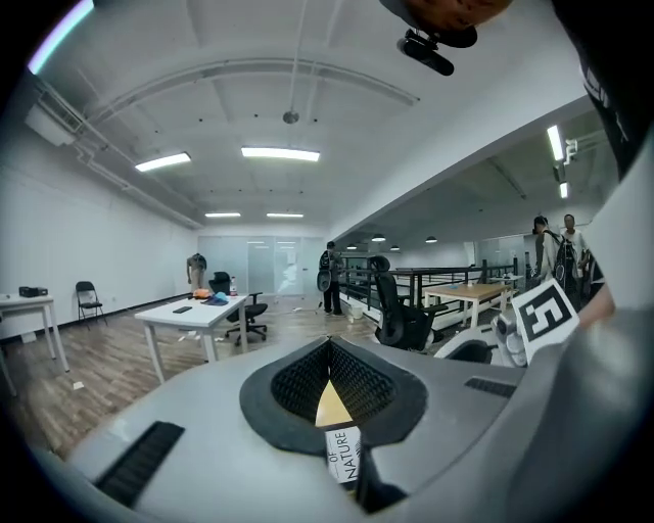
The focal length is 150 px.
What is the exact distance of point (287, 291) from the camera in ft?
18.920

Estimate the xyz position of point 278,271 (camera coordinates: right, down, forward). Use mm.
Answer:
(-1956, 391, 5753)

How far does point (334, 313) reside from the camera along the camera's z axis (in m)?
3.570

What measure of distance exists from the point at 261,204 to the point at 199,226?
252.0cm

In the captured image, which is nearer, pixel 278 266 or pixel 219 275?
pixel 219 275

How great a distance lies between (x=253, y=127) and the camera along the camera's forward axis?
7.130ft

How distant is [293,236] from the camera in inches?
236.36

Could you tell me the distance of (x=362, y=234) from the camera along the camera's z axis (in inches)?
285.92

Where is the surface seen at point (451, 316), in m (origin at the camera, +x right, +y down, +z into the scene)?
(2.243, 1.019, 2.330)

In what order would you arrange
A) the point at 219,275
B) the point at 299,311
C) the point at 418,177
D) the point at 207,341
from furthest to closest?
the point at 299,311, the point at 219,275, the point at 418,177, the point at 207,341

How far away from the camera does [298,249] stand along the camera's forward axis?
602.2 centimetres

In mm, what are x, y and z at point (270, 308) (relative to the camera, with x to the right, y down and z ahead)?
(-1556, 1266, 3823)

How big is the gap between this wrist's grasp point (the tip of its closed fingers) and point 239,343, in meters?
2.461

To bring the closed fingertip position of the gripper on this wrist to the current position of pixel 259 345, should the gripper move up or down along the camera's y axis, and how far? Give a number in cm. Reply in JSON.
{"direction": "down", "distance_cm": 112.8}

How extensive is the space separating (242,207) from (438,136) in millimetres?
6353

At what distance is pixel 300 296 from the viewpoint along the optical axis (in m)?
5.589

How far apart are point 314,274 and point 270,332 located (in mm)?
3830

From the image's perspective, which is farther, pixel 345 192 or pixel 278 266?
pixel 278 266

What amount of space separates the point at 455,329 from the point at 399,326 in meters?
1.878

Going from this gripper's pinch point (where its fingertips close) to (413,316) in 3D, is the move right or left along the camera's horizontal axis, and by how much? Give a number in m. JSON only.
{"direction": "right", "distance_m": 0.701}

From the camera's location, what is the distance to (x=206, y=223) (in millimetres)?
5085

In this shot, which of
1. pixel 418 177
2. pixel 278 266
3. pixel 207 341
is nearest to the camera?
pixel 207 341

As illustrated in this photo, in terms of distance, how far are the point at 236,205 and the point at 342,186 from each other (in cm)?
409.4

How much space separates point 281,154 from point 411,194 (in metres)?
2.092

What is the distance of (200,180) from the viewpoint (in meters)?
3.520

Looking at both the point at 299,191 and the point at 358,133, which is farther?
the point at 299,191

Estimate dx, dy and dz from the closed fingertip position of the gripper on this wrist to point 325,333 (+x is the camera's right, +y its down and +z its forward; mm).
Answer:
(-74, 1153, 2315)
